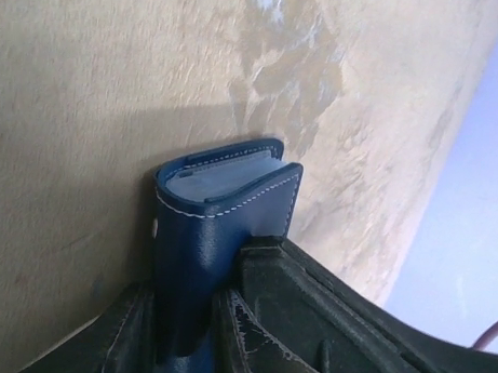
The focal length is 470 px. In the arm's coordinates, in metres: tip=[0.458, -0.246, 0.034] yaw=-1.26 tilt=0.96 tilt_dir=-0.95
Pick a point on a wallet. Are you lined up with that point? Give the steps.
Wallet: pixel (228, 188)
Going straight down, the gripper lands at: (187, 292)
Error right in the picture ~ 0.014 m
Error up in the picture ~ 0.033 m
Picture right, in the arm's axes = (cos(yaw), sin(yaw)) = (cos(-1.26), sin(-1.26)) = (0.306, -0.952)
Picture up, in the arm's axes = (-sin(yaw), cos(yaw)) = (0.952, 0.306)
Move = error right * picture right + error up * picture up = 0.014 * (0.306, -0.952) + 0.033 * (0.952, 0.306) = (0.036, -0.003) m
Goal = tip + move = (0.458, -0.246) + (0.036, -0.003) = (0.494, -0.249) m
Length of the move = sqrt(0.036**2 + (-0.003)**2) = 0.036 m
Lined up (within 0.02 m)? 0.036 >= 0.02, so no
